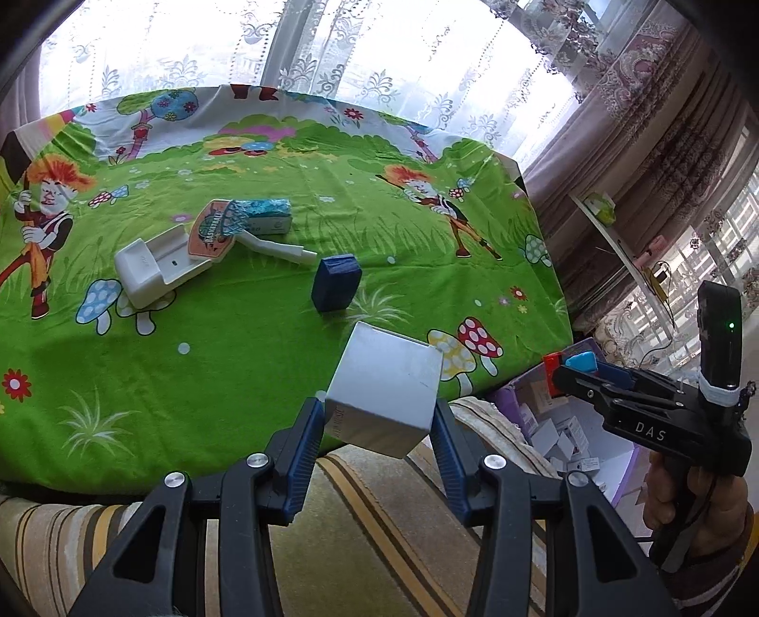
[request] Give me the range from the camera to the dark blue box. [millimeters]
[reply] 226
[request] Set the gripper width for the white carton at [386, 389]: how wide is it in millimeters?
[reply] 39
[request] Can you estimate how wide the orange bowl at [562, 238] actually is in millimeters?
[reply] not in view
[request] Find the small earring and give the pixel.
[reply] no small earring visible
